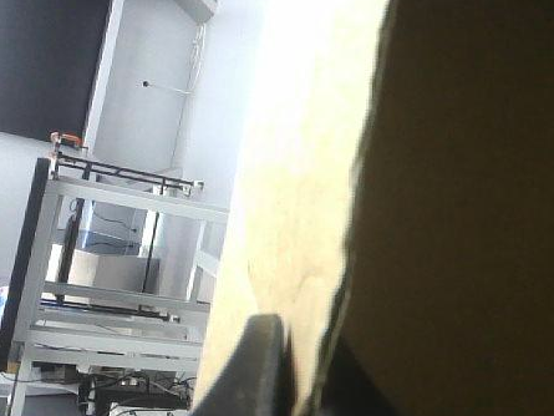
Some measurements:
What's the difference between how far point column 135, row 96 is and how far point column 69, row 183 is from the camera? I need it in m.
Approx. 3.33m
does point column 142, row 39 exceed 10m in distance from the camera
(yes/no)
No
Distance of point column 50, row 96 from the lens? I need it in m.
Approx. 5.38m
Find the real distance, not the image one, between point column 69, row 183 and point column 142, row 39. I need it in m.
Approx. 3.72m
Pick the farther one: point column 34, row 292 or point column 177, row 94.
Point column 177, row 94
